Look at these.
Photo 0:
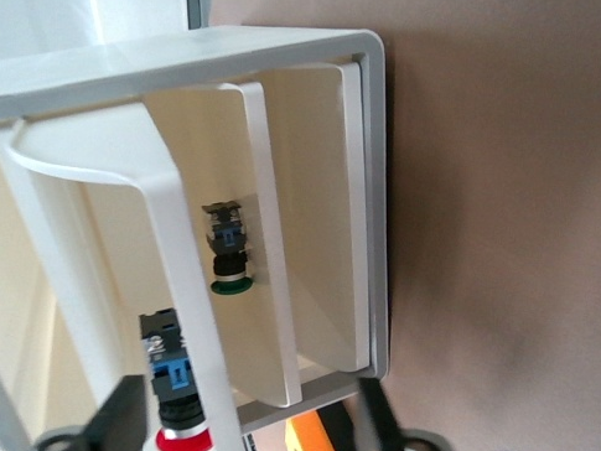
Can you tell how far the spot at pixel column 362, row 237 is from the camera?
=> 13.9 in
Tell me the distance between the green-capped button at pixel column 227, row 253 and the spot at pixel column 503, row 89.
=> 10.3 in
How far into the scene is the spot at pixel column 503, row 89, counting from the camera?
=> 8.9 in
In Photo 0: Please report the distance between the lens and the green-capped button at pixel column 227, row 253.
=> 16.4 in
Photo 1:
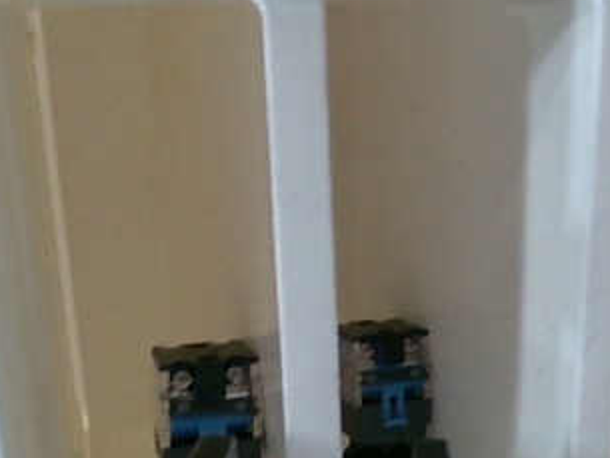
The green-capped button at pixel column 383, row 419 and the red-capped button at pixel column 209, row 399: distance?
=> 2.7 in
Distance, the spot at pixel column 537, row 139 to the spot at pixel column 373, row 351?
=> 4.8 in
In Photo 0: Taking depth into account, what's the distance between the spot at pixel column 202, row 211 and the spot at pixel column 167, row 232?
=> 11.2 in
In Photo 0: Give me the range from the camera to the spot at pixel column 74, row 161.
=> 6.6 in
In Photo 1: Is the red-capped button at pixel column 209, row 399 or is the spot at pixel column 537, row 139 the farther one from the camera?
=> The red-capped button at pixel column 209, row 399
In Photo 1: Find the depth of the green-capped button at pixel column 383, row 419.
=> 10.9 in
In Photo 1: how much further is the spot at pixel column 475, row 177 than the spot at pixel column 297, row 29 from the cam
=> 2.8 in
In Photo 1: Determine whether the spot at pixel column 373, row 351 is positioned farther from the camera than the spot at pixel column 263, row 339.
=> Yes
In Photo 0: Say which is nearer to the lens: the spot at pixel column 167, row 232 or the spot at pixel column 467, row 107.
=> The spot at pixel column 167, row 232
